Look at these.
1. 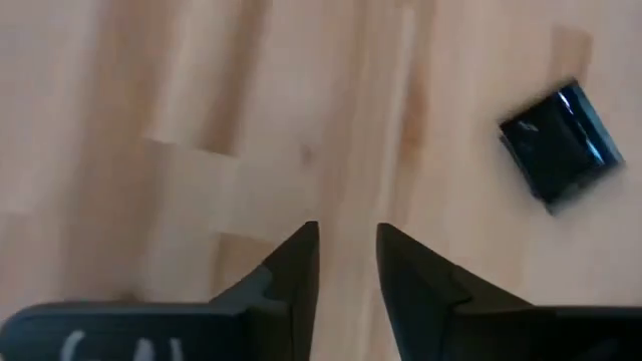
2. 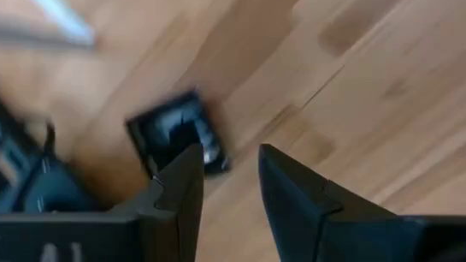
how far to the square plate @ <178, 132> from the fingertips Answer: approx. 9.3 cm
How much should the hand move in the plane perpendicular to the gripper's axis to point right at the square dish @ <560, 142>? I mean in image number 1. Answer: right: 13.6 cm; up: 1.1 cm
